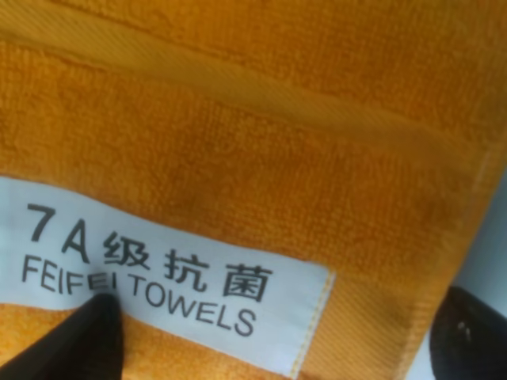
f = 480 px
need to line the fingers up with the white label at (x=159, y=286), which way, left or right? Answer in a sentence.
To grasp the white label at (x=159, y=286), the jaws have to slide left.
